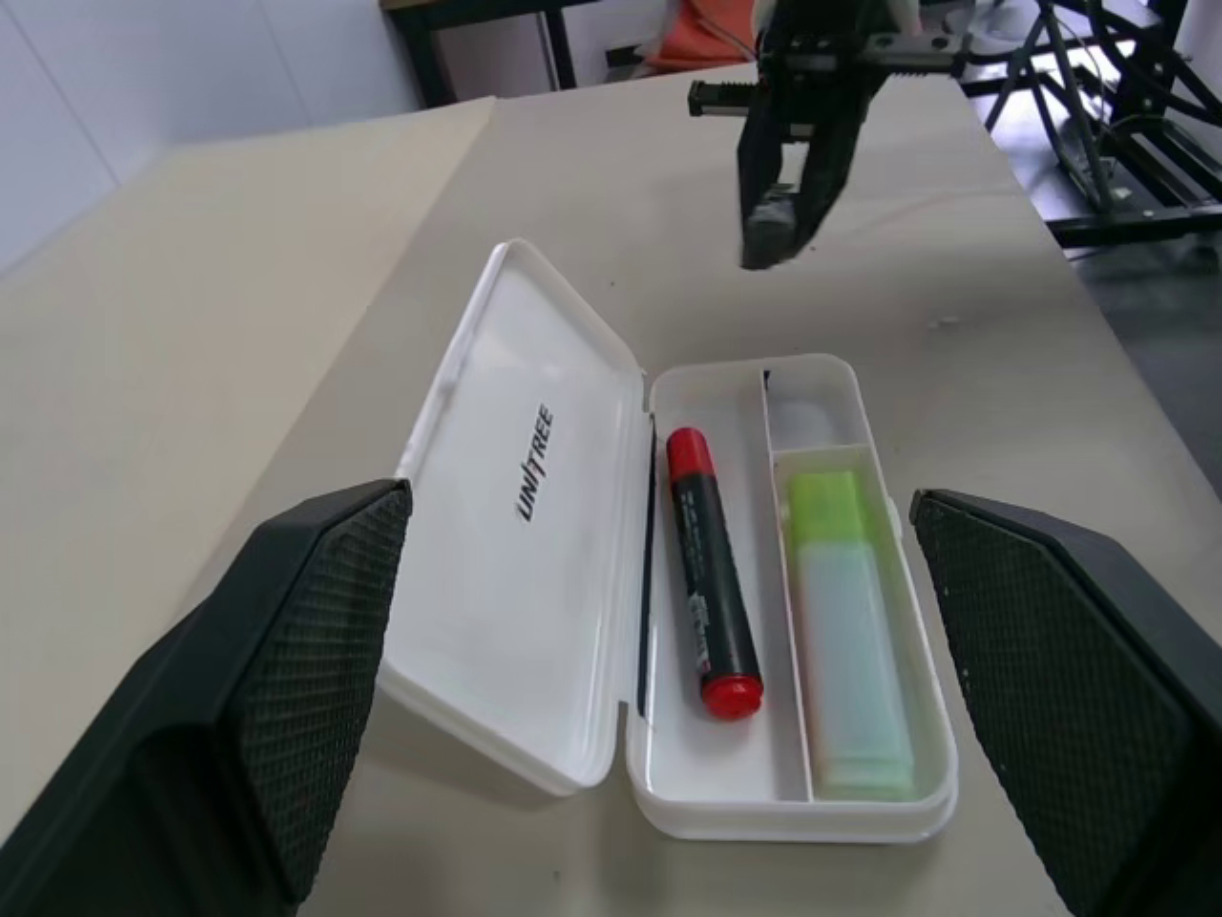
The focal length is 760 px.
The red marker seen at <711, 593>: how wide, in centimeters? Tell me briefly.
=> My estimate is 1.7 cm.
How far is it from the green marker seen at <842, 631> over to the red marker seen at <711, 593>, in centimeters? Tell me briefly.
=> Around 4.2 cm.
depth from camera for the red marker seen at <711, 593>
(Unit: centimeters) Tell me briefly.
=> 23.7 cm or so.
